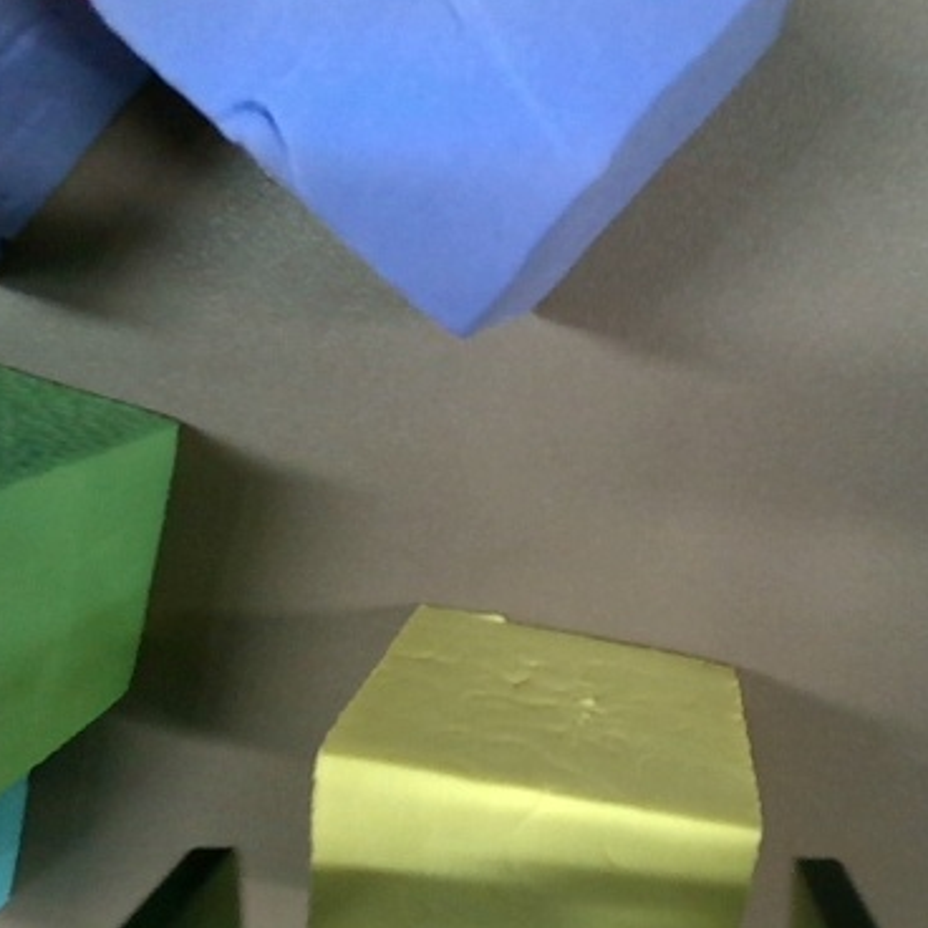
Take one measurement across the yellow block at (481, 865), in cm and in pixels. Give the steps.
True size ≈ 6.2 cm
Endpoints: (310, 833), (741, 914)
Apparent size = √((741 - 310)² + (914 - 833)²) = 439 px
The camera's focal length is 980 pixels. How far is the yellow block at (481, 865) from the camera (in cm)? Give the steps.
Depth = focal length × true size / apparent size = 980 × 6.2 / 439 = 13.8 cm
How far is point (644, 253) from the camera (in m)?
0.169
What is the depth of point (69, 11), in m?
0.140
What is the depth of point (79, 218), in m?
0.178
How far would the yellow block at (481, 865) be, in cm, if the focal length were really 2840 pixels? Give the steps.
Depth = focal length × true size / apparent size = 2840 × 6.2 / 439 = 40.1 cm
